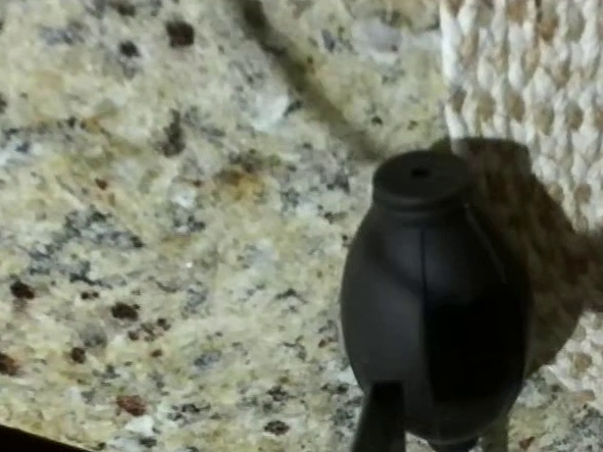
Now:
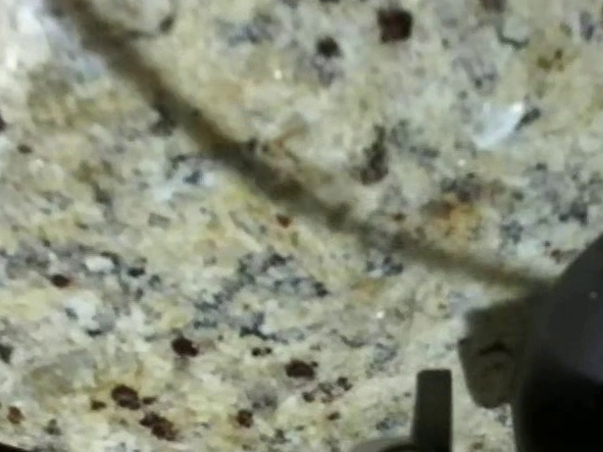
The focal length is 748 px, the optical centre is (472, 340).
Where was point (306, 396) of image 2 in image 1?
[131, 335]
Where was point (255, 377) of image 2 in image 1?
[85, 318]
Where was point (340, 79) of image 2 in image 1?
[140, 73]
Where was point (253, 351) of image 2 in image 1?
[82, 295]
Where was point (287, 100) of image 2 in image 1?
[98, 88]
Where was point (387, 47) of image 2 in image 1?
[175, 50]
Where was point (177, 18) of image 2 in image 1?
[5, 23]
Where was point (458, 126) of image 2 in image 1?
[238, 112]
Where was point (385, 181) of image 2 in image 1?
[183, 154]
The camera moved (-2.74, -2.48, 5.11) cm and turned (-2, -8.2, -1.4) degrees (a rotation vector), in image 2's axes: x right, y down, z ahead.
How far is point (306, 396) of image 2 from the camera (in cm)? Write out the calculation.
Match in image 1: (131, 335)
Lens distortion: small
Corrected for the turn = (131, 335) rotated by (2, 8.2, 1.4) degrees = (253, 303)
Shift in y = 303 - 396 = -93 px
Pixels from centre = 303 - 340 = -37 px
Depth = (focal length × move down - pixels from centre × move ahead) / shift = (748 × (-2.48) - (-37) × 5.11) / (-93) = (-1855.04 - (-189.07)) / (-93) = -1665.97 / (-93) = 17.9 cm
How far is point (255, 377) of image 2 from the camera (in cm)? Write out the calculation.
Match in image 1: (85, 318)
Lens distortion: small
Corrected for the turn = (85, 318) rotated by (2, 8.2, 1.4) degrees = (213, 286)
Shift in y = 286 - 377 = -91 px
Pixels from centre = 286 - 340 = -54 px
Depth = (focal length × move down - pixels from centre × move ahead) / shift = (748 × (-2.48) - (-54) × 5.11) / (-91) = (-1855.04 - (-275.94)) / (-91) = -1579.1 / (-91) = 17.4 cm
